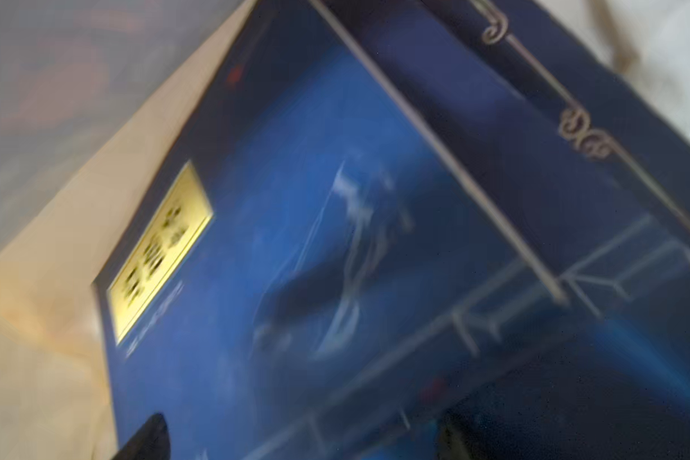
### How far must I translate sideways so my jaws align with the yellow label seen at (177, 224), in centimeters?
left: 5.7

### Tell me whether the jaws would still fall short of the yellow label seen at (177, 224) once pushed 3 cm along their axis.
yes

